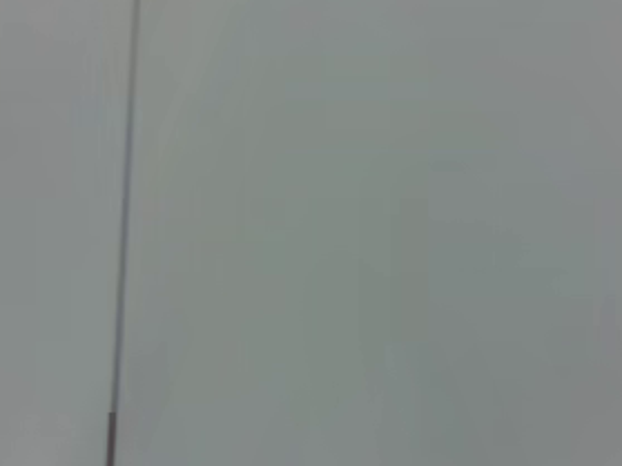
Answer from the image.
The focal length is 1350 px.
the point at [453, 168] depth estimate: 0.47 m
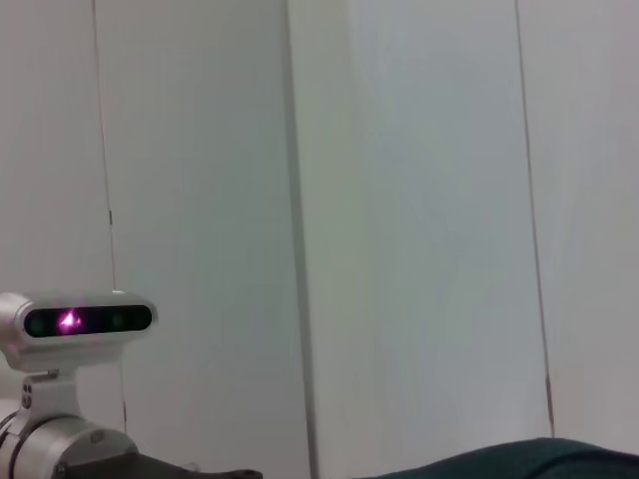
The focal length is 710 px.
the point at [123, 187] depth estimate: 1.20 m
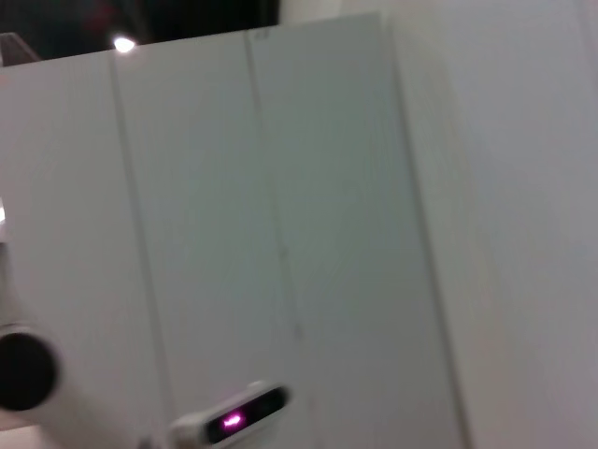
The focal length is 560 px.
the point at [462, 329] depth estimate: 1.09 m
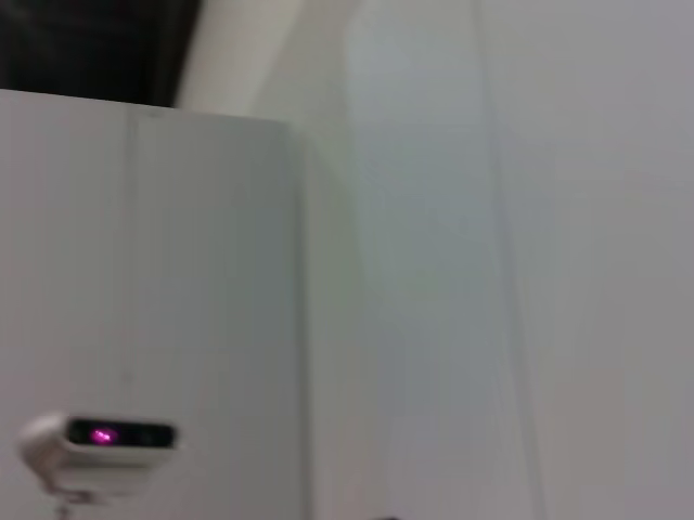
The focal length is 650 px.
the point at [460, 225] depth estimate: 0.79 m
